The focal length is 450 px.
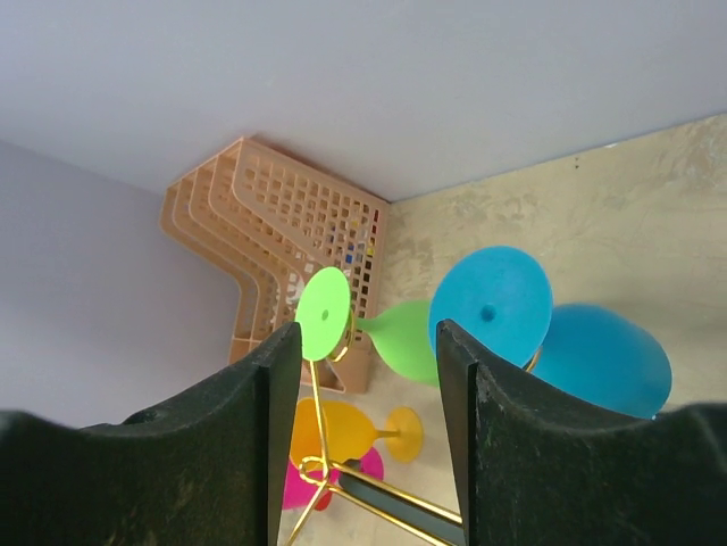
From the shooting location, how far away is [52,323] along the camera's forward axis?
751mm

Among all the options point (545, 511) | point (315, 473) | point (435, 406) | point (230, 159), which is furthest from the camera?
point (230, 159)

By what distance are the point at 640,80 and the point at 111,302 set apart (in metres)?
0.859

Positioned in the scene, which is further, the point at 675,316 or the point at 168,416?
the point at 675,316

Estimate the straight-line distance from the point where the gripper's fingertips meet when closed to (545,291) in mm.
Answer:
106

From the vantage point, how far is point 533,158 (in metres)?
0.562

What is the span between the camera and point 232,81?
0.494m

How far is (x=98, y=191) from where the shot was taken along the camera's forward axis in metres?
0.808

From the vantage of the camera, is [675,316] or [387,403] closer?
[675,316]

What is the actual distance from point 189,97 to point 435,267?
39.4 cm

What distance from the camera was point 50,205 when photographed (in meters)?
0.758

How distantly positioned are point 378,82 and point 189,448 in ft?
1.530

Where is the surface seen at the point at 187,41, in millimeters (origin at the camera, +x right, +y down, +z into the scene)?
(-183, -236, 440)

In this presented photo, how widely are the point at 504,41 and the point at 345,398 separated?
1.840 ft

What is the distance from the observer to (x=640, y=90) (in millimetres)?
415

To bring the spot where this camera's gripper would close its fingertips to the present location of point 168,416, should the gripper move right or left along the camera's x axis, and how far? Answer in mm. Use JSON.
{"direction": "left", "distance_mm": 31}

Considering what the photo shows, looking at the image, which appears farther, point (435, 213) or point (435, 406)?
point (435, 213)

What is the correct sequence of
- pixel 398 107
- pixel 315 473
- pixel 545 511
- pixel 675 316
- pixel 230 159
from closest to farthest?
pixel 545 511 < pixel 315 473 < pixel 675 316 < pixel 398 107 < pixel 230 159

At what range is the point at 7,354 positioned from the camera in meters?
0.709

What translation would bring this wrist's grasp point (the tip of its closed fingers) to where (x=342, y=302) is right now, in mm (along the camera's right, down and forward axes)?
(-20, 1, 183)

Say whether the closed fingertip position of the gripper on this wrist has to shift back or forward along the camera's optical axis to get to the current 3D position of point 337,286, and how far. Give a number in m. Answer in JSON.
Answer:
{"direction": "forward", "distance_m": 0.193}

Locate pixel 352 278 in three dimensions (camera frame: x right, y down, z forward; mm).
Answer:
(-29, -1, 705)

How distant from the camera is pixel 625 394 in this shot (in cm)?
27.8

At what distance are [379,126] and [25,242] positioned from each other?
62.7 centimetres

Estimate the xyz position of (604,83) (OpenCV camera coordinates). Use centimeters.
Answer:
(21.9, -18.3, 41.3)

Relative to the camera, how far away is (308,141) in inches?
23.84

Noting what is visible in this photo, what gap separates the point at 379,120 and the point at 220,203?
0.271 meters
